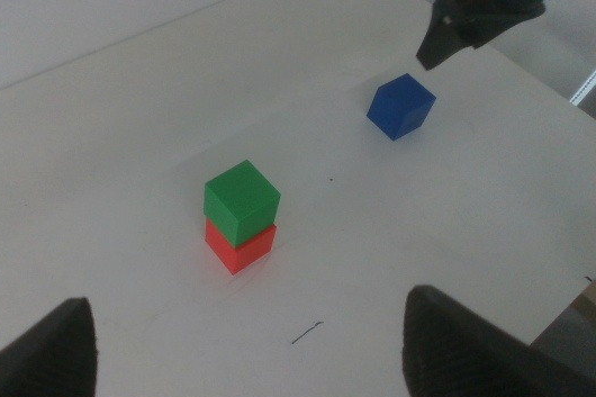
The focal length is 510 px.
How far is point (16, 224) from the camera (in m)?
0.552
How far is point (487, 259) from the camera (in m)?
0.551
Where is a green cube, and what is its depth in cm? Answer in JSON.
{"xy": [242, 197], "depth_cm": 44.9}
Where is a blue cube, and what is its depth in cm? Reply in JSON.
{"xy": [402, 102], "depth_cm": 61.1}
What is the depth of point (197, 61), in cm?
71.4
